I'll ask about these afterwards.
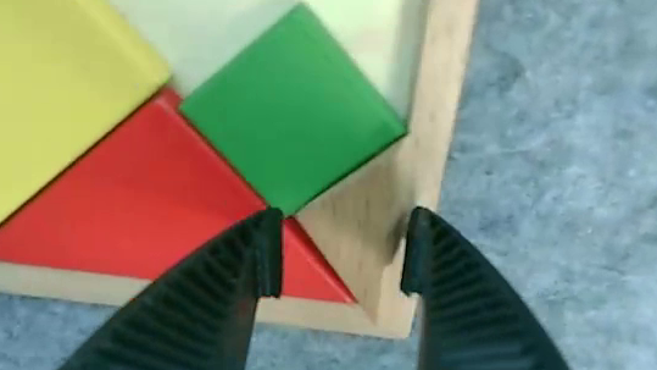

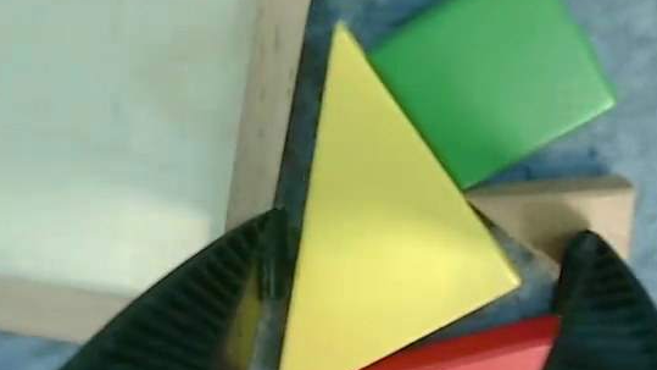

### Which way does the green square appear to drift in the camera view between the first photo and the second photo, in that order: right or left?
Right

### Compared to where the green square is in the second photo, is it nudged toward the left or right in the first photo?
Left

